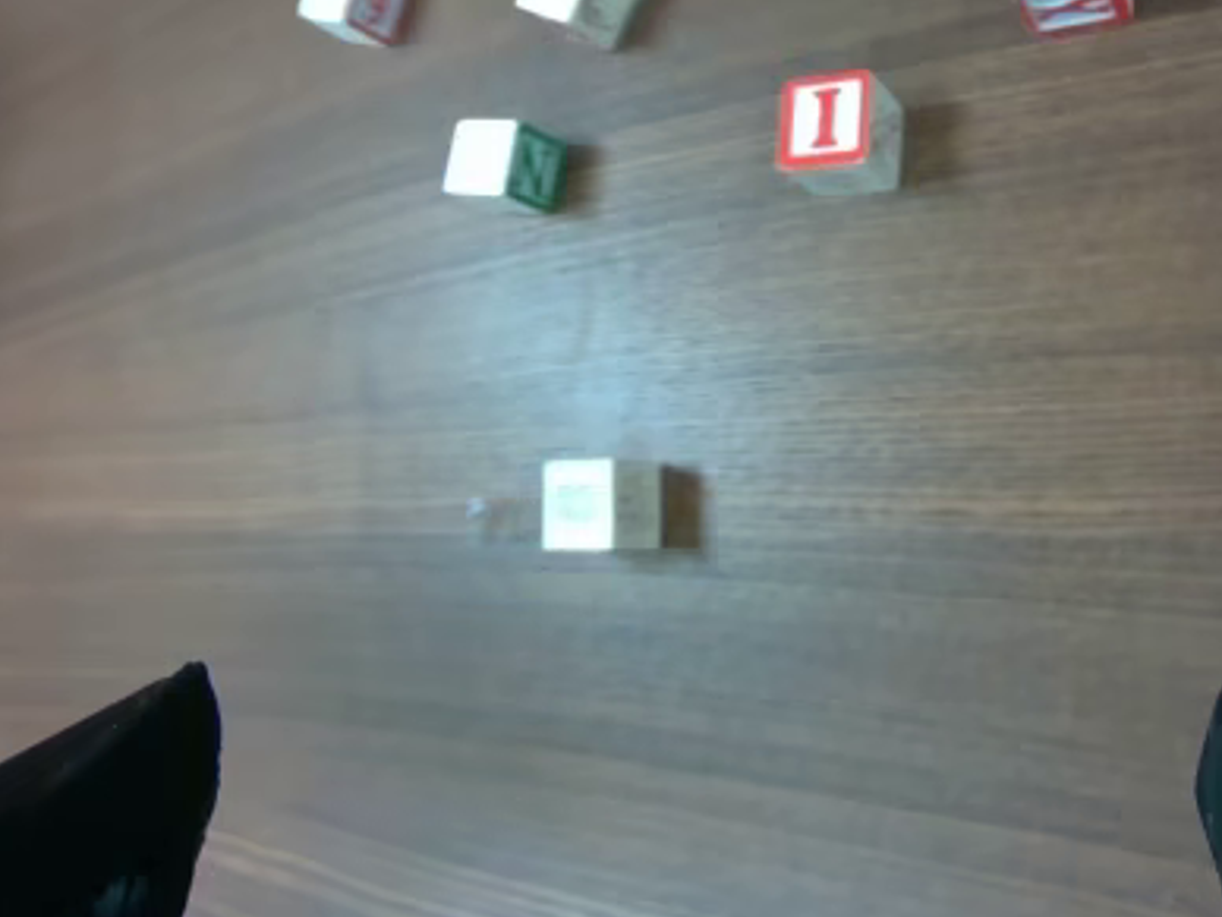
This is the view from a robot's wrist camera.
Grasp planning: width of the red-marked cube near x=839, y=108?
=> about 3.9 centimeters
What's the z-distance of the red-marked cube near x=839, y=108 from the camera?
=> about 31.5 centimeters
